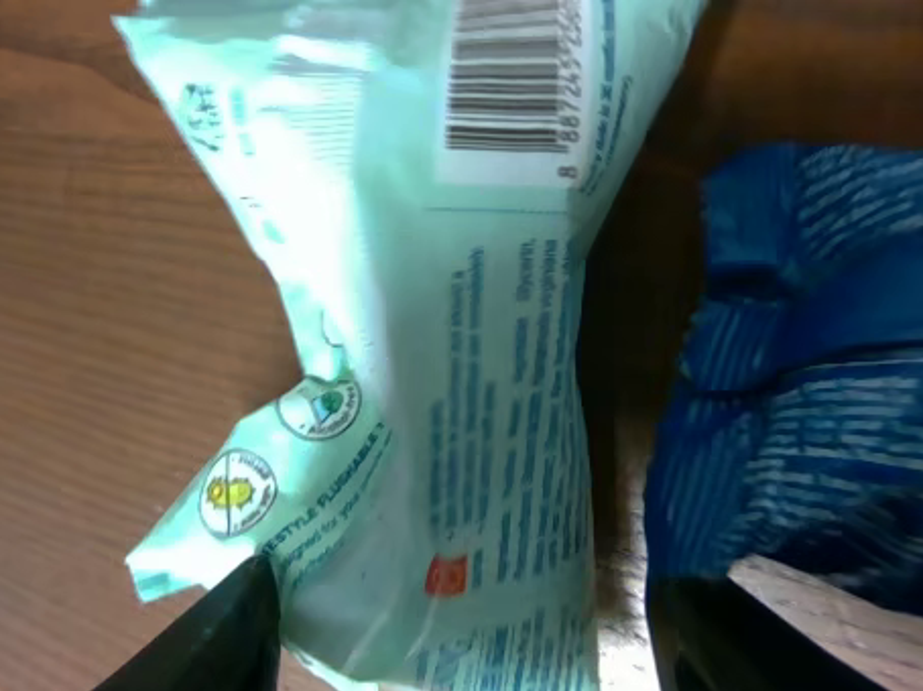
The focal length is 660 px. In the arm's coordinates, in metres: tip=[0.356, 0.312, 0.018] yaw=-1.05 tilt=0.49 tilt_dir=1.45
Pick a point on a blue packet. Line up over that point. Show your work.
Blue packet: pixel (879, 448)
Where the gripper would land: (444, 605)
Error right in the picture ~ 0.051 m
Error up in the picture ~ 0.029 m
Picture right, in the arm's axes = (cos(yaw), sin(yaw)) = (cos(-1.05), sin(-1.05)) = (0.498, -0.867)
Picture up, in the arm's axes = (-sin(yaw), cos(yaw)) = (0.867, 0.498)
Move = error right * picture right + error up * picture up = 0.051 * (0.498, -0.867) + 0.029 * (0.867, 0.498) = (0.051, -0.030) m
New position = tip + move = (0.356, 0.312) + (0.051, -0.030) = (0.407, 0.282) m
Length of the move = sqrt(0.051**2 + (-0.030)**2) = 0.059 m
Lined up before the move (within 0.02 m)? 0.059 >= 0.02, so no
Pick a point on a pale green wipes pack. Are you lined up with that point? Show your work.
Pale green wipes pack: pixel (413, 131)
Where the gripper would land: (444, 605)
Error right in the picture ~ 0.003 m
Error up in the picture ~ 0.063 m
Picture right, in the arm's axes = (cos(yaw), sin(yaw)) = (cos(-1.05), sin(-1.05)) = (0.498, -0.867)
Picture up, in the arm's axes = (-sin(yaw), cos(yaw)) = (0.867, 0.498)
Move = error right * picture right + error up * picture up = 0.003 * (0.498, -0.867) + 0.063 * (0.867, 0.498) = (0.056, 0.029) m
New position = tip + move = (0.356, 0.312) + (0.056, 0.029) = (0.412, 0.341) m
Length of the move = sqrt(0.056**2 + 0.029**2) = 0.063 m
Lined up (within 0.02 m)? 0.063 >= 0.02, so no
